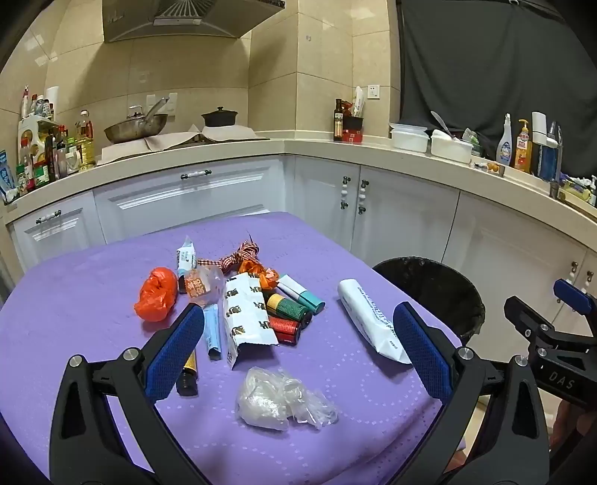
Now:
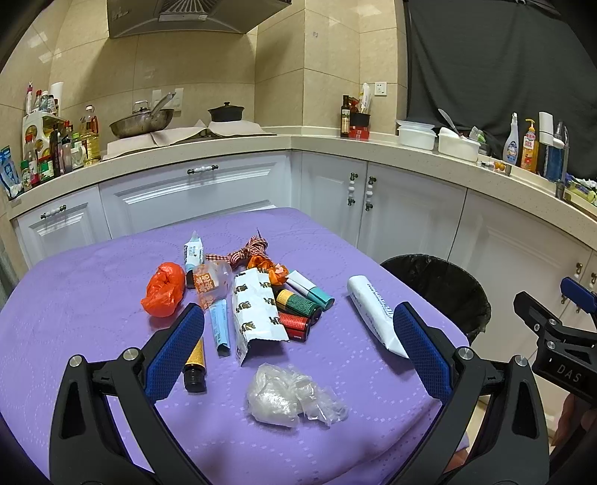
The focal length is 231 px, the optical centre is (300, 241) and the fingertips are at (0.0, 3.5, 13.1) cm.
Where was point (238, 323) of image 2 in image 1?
[229, 327]
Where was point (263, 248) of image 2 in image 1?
[254, 253]
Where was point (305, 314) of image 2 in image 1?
[295, 318]
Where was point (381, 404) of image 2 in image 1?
[373, 407]
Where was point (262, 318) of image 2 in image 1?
[252, 322]
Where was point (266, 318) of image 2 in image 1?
[256, 322]
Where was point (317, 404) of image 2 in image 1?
[306, 408]
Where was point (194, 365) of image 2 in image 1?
[186, 369]
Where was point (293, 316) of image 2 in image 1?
[283, 320]
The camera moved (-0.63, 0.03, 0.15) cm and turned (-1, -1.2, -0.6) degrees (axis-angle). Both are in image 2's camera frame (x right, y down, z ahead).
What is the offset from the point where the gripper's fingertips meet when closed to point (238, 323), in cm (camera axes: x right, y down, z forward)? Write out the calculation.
Match in image 1: (229, 327)
Lens distortion: small
Corrected for the turn = (229, 327) rotated by (1, 1.2, 0.6) degrees = (234, 321)
Shift in x = 234 - 238 = -4 px, too small to triangulate
Depth ≈ 20.6 cm
Right of the camera ≈ -5.9 cm
Down from the camera ≈ 7.9 cm
From the fingertips = (right, down, depth) - fingertips = (-5.9, 7.9, 20.6) - (0.0, 3.5, 13.1) = (-5.9, 4.4, 7.5) cm
If I closed now, would that point be between the fingertips? no
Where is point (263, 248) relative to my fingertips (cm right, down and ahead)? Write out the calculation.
Match in image 1: (254, 253)
Lens distortion: small
Corrected for the turn = (254, 253) rotated by (1, 1.2, 0.6) degrees = (259, 248)
Shift in x = 259 - 263 = -4 px, too small to triangulate
Depth ≈ 35.8 cm
Right of the camera = (x - centre x) · depth / focal length = (263 - 300) · 35.8 / 231 = -5.7 cm
Down from the camera = (y - centre y) · depth / focal length = (248 - 241) · 35.8 / 231 = 1.1 cm
From the fingertips = (right, down, depth) - fingertips = (-5.7, 1.1, 35.8) - (0.0, 3.5, 13.1) = (-5.7, -2.4, 22.7) cm
If I closed now, would that point be between the fingertips? no
